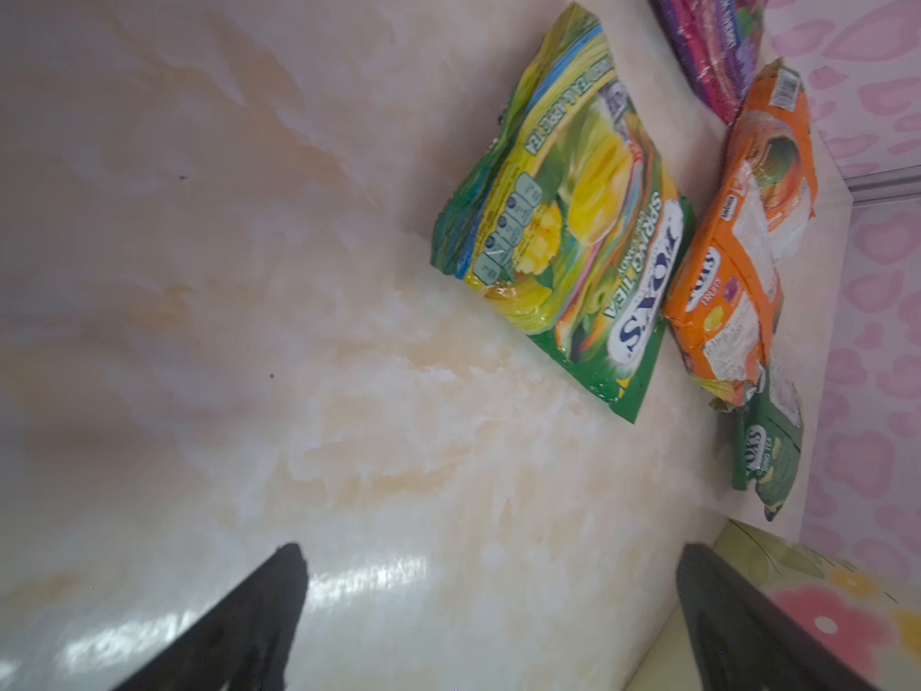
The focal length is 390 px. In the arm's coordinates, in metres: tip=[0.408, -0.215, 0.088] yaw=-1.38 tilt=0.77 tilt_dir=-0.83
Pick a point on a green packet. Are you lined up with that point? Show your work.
Green packet: pixel (771, 423)
Spot straight below the gripper: (373, 468)
Offset right in the image ≈ 0.325 m
Offset up in the image ≈ -0.036 m, after correcting for the viewing angle (in raw pixels, the point is above the landing spot)
Image right, in the arm's axes = (cos(yaw), sin(yaw)) = (cos(-1.38), sin(-1.38)) = (0.190, -0.982)
Image up, in the arm's axes = (-sin(yaw), cos(yaw)) = (0.982, 0.190)
Move = offset right × image right + offset up × image up = 0.325 × (0.190, -0.982) + (-0.036) × (0.982, 0.190) = (0.026, -0.326) m
New position = tip + move = (0.408, -0.215) + (0.026, -0.326) = (0.434, -0.541) m
Length of the move = √(0.026² + (-0.326)²) = 0.327 m
Lined up (within 0.02 m)? 0.327 ≥ 0.02, so no
